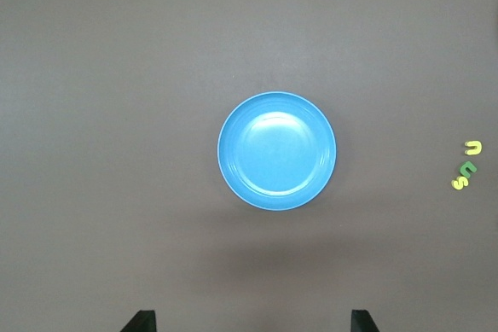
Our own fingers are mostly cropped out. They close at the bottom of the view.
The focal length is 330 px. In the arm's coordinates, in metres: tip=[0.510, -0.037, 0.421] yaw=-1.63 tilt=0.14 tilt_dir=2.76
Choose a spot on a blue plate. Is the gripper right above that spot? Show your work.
Blue plate: pixel (276, 150)
Going straight down, the gripper lands at: (280, 174)
Gap right in the picture ≈ -0.005 m
Gap up in the picture ≈ 0.041 m
Picture right, in the arm's axes = (cos(yaw), sin(yaw)) = (cos(-1.63), sin(-1.63)) = (-0.059, -0.998)
Picture up, in the arm's axes = (-sin(yaw), cos(yaw)) = (0.998, -0.059)
Move = gap right × picture right + gap up × picture up = -0.005 × (-0.059, -0.998) + 0.041 × (0.998, -0.059) = (0.041, 0.003) m
New position = tip + move = (0.510, -0.037) + (0.041, 0.003) = (0.551, -0.034) m
Distance to move = √(0.041² + 0.003²) = 0.041 m
Lined up (within 0.02 m)? 0.041 ≥ 0.02, so no
